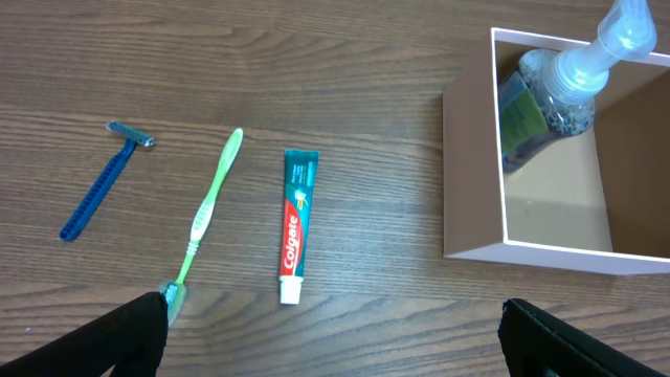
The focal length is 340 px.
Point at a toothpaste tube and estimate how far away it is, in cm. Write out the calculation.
Position in the image: (300, 158)
Opposite edges: (294, 304), (302, 150)
Apparent span = sqrt((302 - 294)**2 + (304 - 150)**2) = 154 px
Real span ~ 14.4 cm
Depth = focal length * real span / apparent span = 340 * 14.4 / 154 = 31.8 cm
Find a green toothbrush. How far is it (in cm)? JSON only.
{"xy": [173, 289], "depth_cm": 29.1}
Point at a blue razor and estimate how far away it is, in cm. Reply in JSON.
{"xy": [136, 137], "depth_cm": 31.9}
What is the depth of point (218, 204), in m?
0.321
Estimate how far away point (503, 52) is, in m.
0.308
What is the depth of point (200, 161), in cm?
33.1
